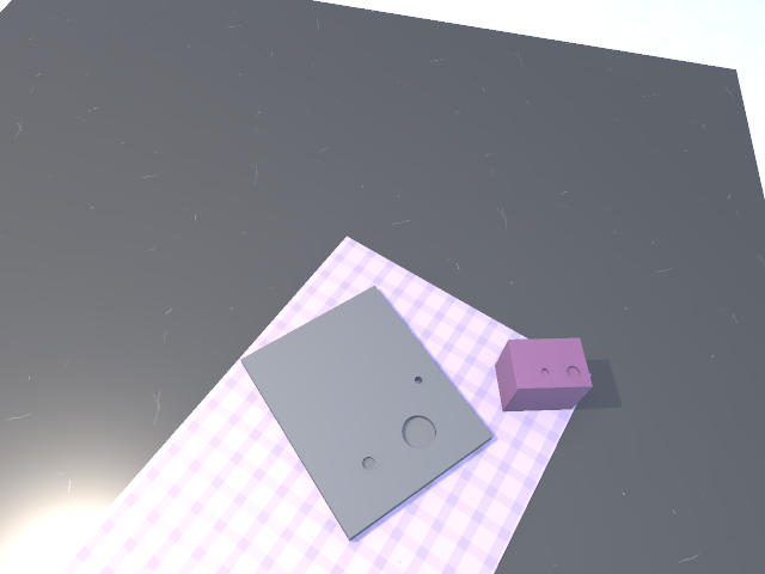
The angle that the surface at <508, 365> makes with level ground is 88°.
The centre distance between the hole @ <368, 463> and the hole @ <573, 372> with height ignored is 19 cm.
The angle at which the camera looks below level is 58°.
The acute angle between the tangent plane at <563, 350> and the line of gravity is 90°.
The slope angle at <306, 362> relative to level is 0°.
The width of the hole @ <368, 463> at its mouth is 1 cm.
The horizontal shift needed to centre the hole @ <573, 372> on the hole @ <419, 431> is 14 cm.
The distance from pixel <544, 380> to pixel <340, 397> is 19 cm.
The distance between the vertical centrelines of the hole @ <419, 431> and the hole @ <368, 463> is 5 cm.
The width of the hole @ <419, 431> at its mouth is 3 cm.
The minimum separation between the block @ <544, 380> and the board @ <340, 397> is 3 cm.
